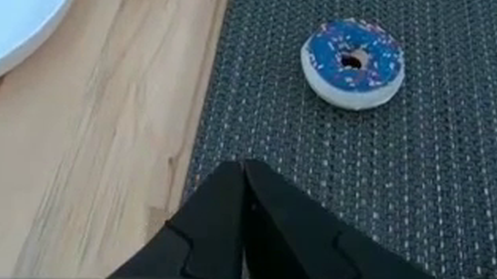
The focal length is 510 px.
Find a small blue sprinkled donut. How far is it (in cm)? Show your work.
Pixel: (350, 53)
Endpoints: (303, 64), (402, 64)
Size in pixels = 402 - 303 = 99 px
Real size ~ 4.7 cm
Distance = focal length * real size / size in pixels = 510 * 4.7 / 99 = 24.2 cm
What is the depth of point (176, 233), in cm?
7.2
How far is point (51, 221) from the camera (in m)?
0.220
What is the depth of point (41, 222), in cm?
21.9
